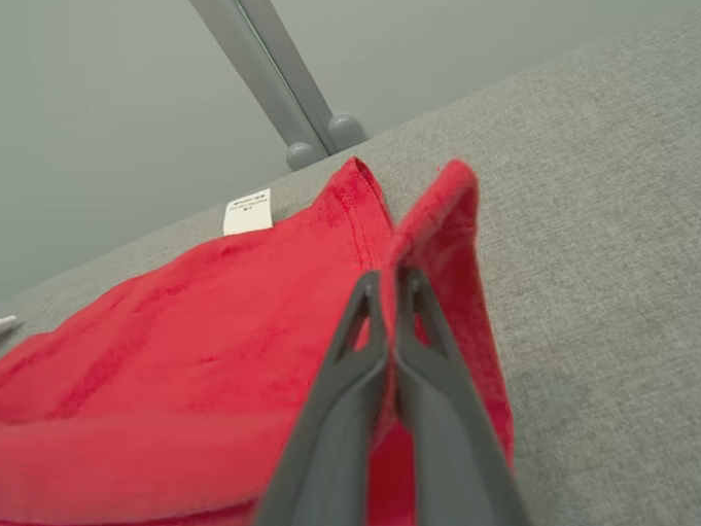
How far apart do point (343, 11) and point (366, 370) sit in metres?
0.510

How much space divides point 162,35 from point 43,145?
20.5cm

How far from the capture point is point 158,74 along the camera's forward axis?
1.768 ft

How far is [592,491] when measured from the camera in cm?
12.4

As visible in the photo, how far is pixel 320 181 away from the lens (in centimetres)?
29.0

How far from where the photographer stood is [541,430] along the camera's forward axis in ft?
0.454

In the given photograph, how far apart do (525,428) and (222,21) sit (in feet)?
1.631

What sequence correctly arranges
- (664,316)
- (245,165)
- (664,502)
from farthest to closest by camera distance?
(245,165)
(664,316)
(664,502)

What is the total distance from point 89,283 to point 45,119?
0.354 metres

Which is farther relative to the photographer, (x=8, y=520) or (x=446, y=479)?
(x=8, y=520)

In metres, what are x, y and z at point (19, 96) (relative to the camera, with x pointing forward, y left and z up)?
(0.550, 0.354, 0.179)

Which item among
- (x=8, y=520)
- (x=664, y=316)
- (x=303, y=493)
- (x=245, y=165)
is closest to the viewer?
(x=303, y=493)

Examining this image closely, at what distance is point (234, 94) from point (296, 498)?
0.551 meters

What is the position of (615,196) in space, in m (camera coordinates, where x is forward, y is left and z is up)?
(0.182, -0.098, 0.025)

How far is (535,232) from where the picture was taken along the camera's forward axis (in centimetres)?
18.7

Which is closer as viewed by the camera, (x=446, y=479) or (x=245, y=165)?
(x=446, y=479)

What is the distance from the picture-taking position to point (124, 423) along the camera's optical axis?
6.39 inches

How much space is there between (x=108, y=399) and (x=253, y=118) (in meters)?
0.422

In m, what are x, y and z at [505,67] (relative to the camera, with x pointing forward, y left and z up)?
(0.551, -0.175, 0.218)

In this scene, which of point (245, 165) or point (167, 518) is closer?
point (167, 518)

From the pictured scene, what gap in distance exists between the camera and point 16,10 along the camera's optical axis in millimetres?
490

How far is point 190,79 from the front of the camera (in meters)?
0.544

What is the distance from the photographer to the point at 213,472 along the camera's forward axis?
0.464 ft
